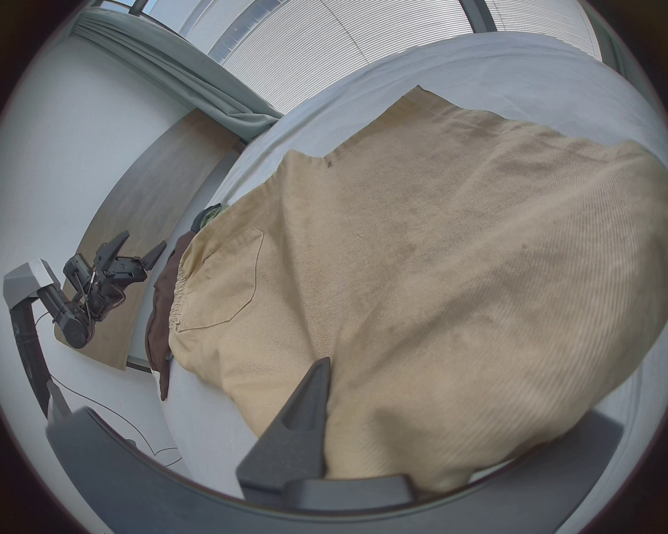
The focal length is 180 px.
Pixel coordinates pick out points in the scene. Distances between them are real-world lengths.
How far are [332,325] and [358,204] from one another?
107mm

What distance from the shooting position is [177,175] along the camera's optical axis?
0.706m

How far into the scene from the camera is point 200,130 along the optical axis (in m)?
0.784

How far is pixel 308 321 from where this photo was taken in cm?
11.8

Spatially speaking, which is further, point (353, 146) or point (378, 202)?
point (353, 146)

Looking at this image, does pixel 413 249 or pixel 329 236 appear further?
pixel 329 236

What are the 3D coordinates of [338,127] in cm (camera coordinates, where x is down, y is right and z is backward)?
(-23.2, 0.8, -25.2)

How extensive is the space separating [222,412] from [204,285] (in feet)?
0.555

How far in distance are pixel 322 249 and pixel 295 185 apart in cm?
9.0

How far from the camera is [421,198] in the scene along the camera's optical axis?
0.124 metres

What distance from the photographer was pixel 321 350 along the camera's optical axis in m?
0.106

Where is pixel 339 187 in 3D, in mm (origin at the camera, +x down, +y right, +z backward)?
(-85, 7, -183)

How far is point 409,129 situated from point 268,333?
0.250 meters

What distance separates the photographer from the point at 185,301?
22.2 centimetres

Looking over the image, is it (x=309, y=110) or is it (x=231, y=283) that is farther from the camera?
(x=309, y=110)

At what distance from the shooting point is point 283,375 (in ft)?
0.361

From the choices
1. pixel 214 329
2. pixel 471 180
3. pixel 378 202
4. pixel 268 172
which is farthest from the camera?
pixel 268 172

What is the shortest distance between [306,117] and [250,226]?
39.9cm

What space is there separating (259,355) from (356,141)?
25.9 cm

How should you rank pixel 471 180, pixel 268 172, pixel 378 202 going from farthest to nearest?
pixel 268 172, pixel 378 202, pixel 471 180

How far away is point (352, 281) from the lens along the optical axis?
123 mm

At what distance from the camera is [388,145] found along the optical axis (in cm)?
16.9

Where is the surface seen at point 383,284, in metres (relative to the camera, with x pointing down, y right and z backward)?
(0.011, 0.031, -0.111)
